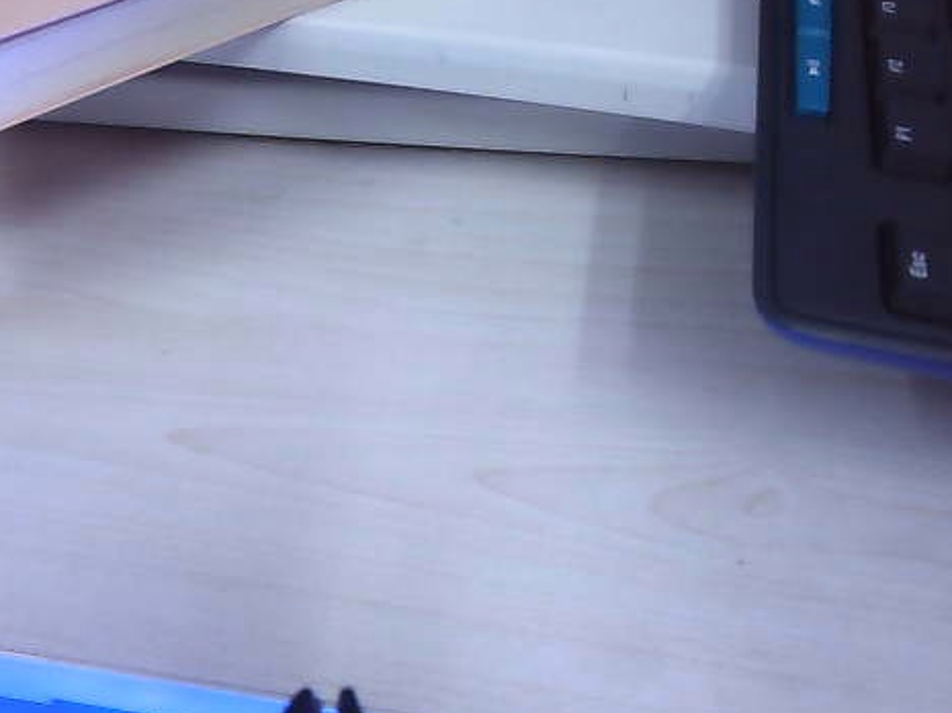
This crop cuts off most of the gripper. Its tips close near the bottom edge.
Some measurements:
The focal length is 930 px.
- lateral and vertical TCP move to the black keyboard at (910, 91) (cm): right by 10.0, then up by 2.9
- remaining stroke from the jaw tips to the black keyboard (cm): 11.7
